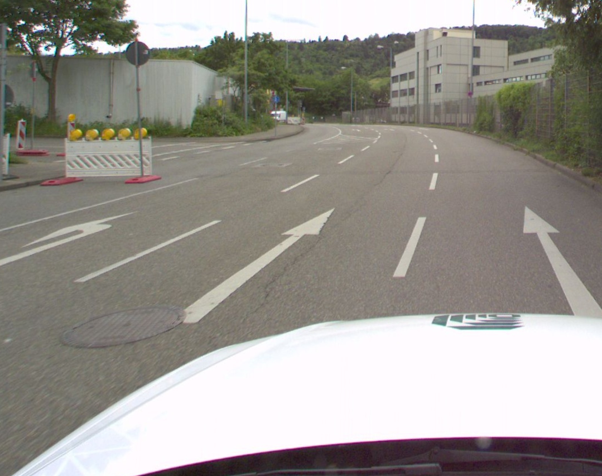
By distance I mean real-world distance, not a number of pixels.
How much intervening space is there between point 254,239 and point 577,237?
3.90 meters

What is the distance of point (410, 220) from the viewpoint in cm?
769

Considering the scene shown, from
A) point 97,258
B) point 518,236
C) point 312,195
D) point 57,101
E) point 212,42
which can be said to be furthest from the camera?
point 212,42

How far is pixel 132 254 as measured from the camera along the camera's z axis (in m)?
7.04

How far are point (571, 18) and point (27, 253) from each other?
9.55 metres

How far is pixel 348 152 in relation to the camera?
2211 cm

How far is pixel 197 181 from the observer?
14532mm

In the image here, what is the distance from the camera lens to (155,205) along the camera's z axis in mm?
10809

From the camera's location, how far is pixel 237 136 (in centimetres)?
3803

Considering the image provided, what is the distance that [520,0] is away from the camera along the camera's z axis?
990cm

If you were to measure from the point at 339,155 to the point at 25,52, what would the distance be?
2413 cm

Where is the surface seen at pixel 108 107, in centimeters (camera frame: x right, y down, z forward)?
(-1110, -797, 3685)

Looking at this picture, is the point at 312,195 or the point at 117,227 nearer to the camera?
the point at 117,227

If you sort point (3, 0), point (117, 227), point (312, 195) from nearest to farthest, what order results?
1. point (117, 227)
2. point (312, 195)
3. point (3, 0)

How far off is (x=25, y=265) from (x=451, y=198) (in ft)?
19.2

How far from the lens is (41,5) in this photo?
35.9 m

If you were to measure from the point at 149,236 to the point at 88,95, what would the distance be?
31886 millimetres

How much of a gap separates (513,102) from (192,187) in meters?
16.1

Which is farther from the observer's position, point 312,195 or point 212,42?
point 212,42

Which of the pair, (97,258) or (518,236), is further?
(97,258)

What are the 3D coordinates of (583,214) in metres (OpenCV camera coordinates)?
(4.02, -0.20, 7.23)

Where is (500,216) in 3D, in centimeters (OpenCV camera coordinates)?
(281, -20, 748)

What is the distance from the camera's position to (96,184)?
14951 millimetres
